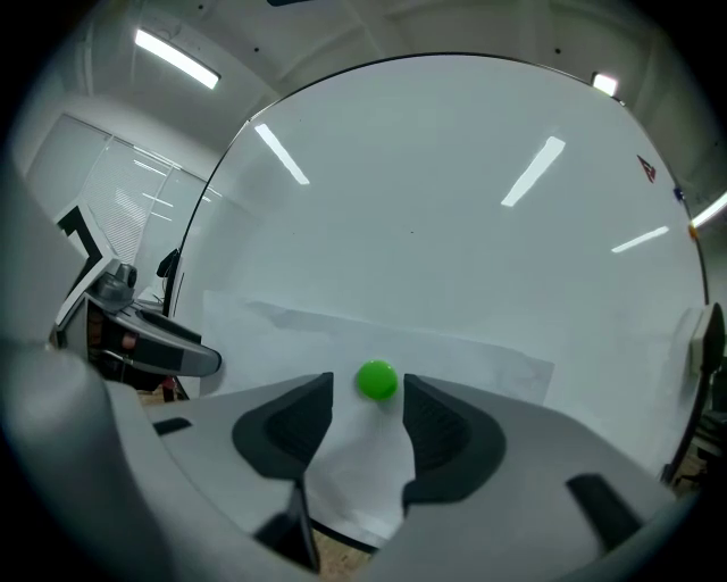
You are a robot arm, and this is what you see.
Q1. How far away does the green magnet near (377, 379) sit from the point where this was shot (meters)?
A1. ~0.116 meters

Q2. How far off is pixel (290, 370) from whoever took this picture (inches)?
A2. ~5.2 inches

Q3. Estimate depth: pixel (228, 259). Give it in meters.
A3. ~0.222 meters

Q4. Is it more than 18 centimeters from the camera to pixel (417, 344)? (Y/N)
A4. N

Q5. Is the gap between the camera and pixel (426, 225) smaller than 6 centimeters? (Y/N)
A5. N

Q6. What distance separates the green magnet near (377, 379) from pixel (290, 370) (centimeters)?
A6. ~7.5 centimeters

